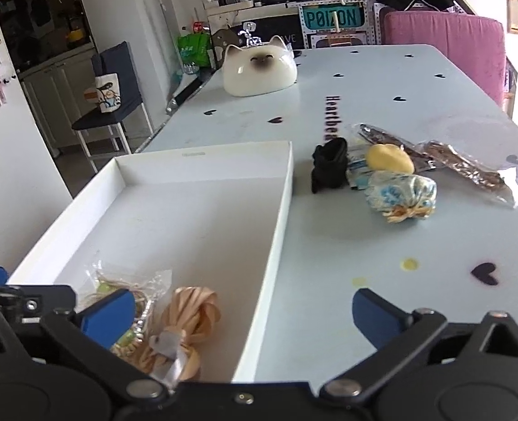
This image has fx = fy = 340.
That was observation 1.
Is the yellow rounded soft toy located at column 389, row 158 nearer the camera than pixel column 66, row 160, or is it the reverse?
The yellow rounded soft toy located at column 389, row 158
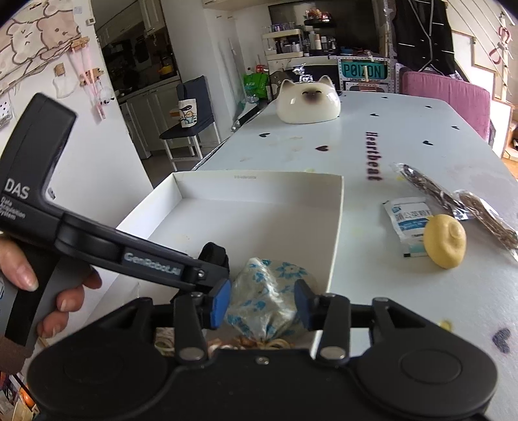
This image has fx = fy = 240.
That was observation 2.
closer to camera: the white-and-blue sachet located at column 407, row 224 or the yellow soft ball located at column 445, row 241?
The yellow soft ball
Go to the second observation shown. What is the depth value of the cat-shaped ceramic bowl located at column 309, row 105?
Approximately 21.9 inches
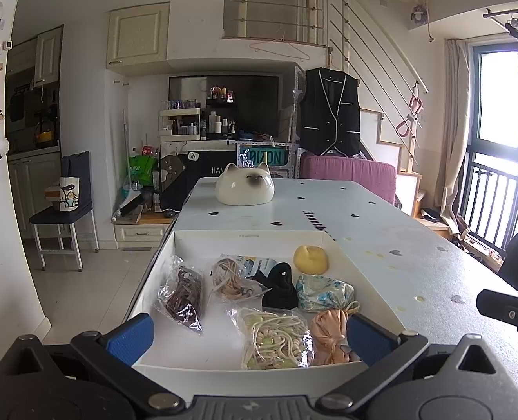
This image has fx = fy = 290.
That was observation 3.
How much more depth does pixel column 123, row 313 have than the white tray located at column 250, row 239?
Approximately 37.5 inches
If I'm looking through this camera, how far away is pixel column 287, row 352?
Approximately 9.7 inches
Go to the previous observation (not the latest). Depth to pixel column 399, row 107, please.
Approximately 24.9 inches
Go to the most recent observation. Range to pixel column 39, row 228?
Approximately 80.8 inches
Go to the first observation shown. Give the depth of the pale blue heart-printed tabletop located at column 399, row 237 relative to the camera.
Approximately 12.8 inches
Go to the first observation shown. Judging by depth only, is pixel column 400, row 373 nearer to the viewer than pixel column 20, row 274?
Yep
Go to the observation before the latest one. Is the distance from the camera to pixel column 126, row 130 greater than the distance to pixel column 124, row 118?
Nope
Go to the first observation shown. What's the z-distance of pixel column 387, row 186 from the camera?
Approximately 12.5 inches
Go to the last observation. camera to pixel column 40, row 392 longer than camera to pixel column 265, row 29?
Nope
